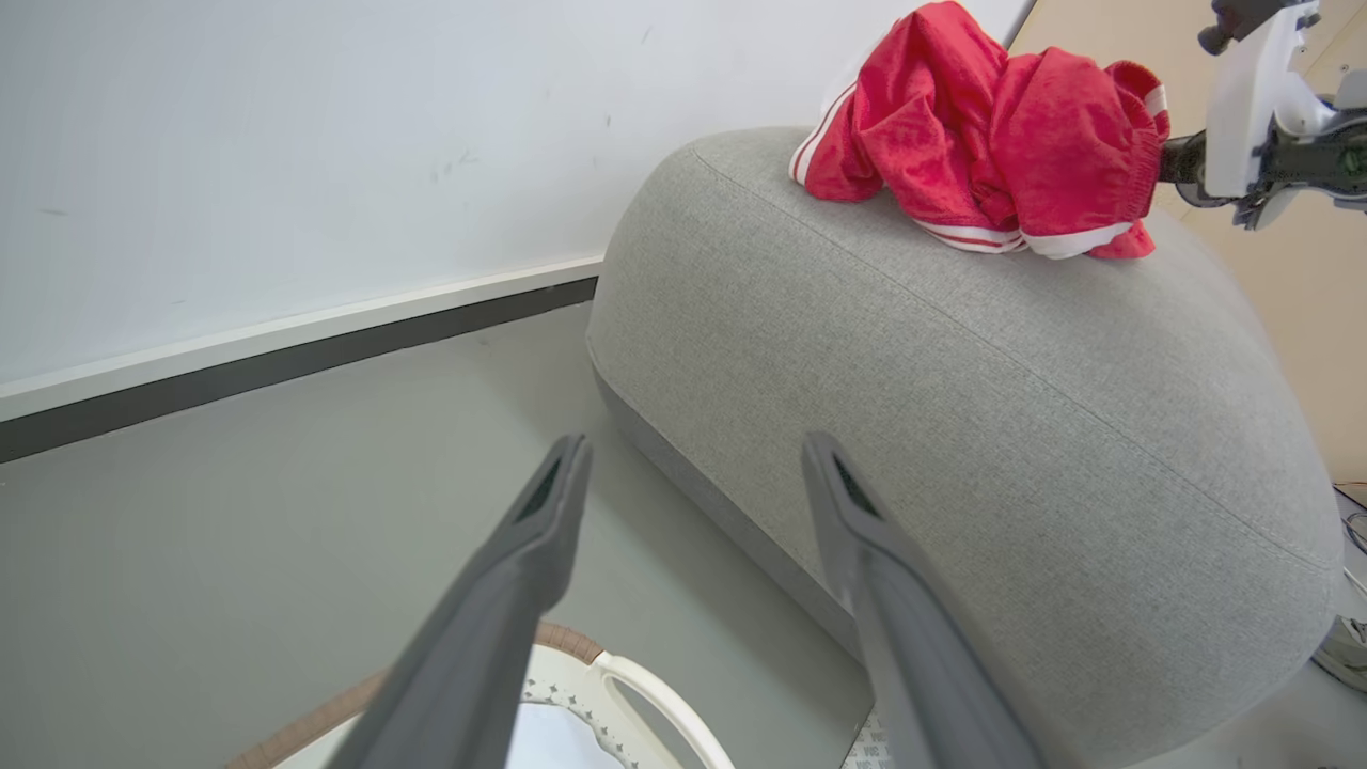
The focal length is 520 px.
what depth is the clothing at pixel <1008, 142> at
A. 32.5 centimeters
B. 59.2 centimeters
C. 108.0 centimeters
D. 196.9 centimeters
A

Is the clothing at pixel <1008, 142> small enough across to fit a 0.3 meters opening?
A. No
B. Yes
B

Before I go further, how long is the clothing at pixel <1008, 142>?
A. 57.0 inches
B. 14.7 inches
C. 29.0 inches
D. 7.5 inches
D

